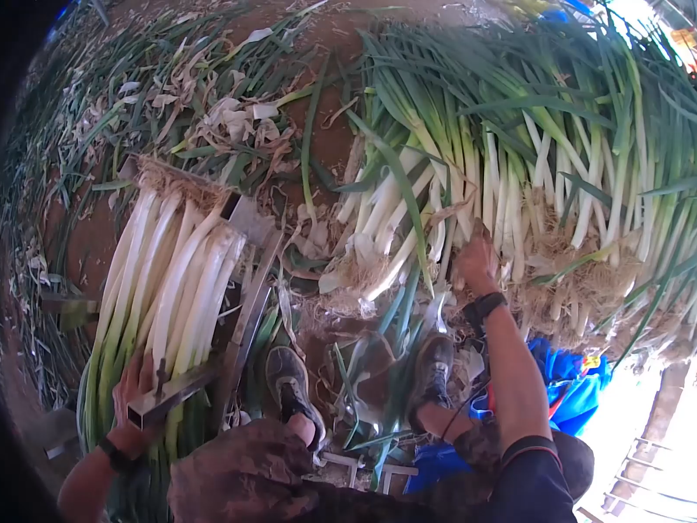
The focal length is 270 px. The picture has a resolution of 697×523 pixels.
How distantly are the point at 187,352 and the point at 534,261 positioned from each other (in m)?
0.71

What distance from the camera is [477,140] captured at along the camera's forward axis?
0.59 meters

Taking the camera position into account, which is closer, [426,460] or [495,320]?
[495,320]

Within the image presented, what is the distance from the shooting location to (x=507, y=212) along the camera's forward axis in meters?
0.54

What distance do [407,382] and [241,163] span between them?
28.85 inches

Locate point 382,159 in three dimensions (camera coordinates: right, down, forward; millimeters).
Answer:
(77, -249, 616)

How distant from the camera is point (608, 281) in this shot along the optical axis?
1.160ft

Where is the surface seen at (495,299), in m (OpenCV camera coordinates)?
(0.238, 0.062, 0.389)

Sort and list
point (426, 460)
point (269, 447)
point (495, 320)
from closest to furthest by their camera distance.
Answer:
point (269, 447) → point (495, 320) → point (426, 460)

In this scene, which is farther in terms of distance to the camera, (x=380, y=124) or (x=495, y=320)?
(x=380, y=124)

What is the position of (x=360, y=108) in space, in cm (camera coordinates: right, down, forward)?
(2.3, -46.8, 72.5)

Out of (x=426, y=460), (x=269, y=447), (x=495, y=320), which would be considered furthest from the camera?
(x=426, y=460)

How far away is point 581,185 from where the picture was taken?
368 millimetres

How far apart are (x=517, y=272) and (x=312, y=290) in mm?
497

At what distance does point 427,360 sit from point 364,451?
12.42 inches

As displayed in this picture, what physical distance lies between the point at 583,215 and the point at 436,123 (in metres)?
0.41

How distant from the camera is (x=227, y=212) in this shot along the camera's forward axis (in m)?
0.31

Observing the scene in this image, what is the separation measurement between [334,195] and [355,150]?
0.489 feet

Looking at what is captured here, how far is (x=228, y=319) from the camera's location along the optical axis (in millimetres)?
636

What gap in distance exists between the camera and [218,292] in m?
0.42

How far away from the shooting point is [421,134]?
1.881 feet

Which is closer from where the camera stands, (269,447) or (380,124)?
(269,447)

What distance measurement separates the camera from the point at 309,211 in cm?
66.8
